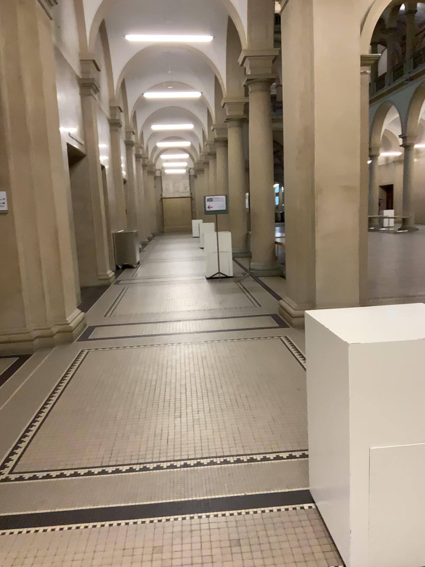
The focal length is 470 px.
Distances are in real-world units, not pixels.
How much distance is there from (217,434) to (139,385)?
46.2 inches

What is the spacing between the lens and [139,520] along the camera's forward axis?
7.69 feet

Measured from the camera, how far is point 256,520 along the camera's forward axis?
2297mm

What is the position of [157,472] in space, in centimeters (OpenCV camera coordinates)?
(-33, 111, 277)

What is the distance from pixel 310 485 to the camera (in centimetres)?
237

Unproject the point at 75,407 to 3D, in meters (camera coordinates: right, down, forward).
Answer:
(-1.09, 0.99, 3.74)

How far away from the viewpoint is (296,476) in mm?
2672

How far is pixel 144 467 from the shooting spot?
282 cm

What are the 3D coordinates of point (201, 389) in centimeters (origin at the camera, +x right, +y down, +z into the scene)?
(-10, 91, 398)

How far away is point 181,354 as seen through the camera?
495 cm

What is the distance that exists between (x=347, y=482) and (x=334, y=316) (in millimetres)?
704

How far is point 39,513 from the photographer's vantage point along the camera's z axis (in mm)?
2434

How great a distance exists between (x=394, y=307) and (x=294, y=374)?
2.13 m

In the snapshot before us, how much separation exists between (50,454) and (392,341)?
90.4 inches

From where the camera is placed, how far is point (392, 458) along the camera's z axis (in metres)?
1.85

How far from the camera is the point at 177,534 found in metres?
2.23

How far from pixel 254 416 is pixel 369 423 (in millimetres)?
1715
